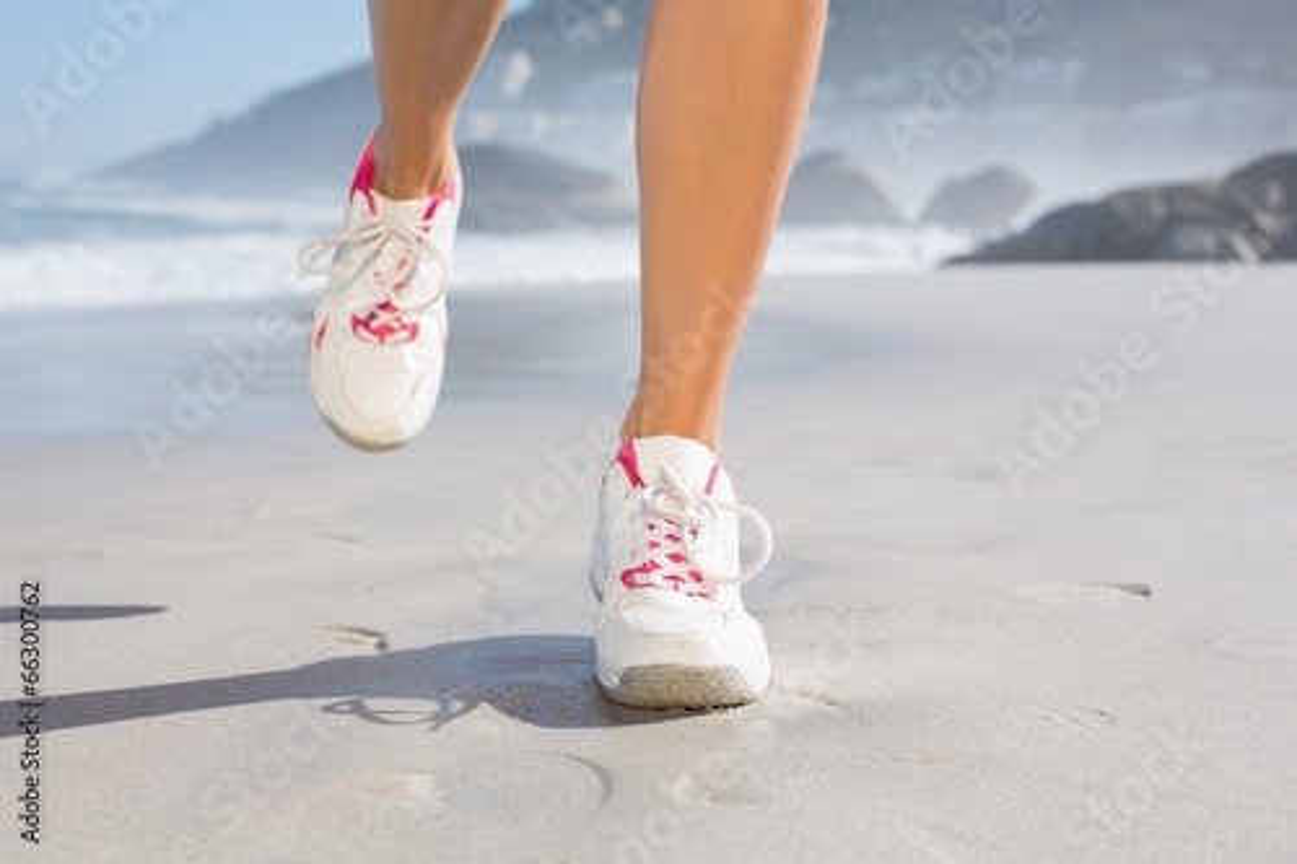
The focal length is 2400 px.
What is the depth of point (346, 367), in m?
1.553
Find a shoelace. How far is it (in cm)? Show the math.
Pixel: (377, 271)
Edge pixels: (302, 250), (444, 281)
Size in the image = √((444 - 302)² + (281 - 250)²) = 145 px
Real size ≈ 9.5 cm
Distance = focal length · real size / size in the image = 2400 · 9.5 / 145 = 157.2 cm
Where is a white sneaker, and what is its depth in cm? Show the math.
Pixel: (382, 312)
Edge pixels: (367, 447), (372, 141)
Size in the image = √((372 - 367)² + (447 - 141)²) = 306 px
Real size ≈ 20.0 cm
Distance = focal length · real size / size in the image = 2400 · 20.0 / 306 = 156.9 cm
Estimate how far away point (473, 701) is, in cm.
124.8
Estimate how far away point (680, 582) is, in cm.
129.7
